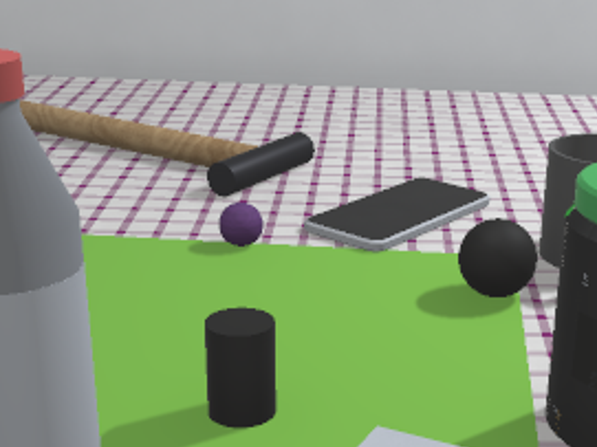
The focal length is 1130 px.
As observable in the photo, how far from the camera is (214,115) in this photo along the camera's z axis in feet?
3.64

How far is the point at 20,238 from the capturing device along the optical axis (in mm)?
401

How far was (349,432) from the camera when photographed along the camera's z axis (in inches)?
21.04

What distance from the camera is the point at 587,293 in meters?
0.48

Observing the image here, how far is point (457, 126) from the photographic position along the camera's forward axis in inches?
42.75

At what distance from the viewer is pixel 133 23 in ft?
4.05

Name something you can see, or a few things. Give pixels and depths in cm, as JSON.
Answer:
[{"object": "cylinder", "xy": [241, 366], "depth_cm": 52.9}, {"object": "ball", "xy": [498, 258], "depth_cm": 66.3}, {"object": "hammer", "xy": [177, 146], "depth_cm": 94.4}]

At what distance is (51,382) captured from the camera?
423mm
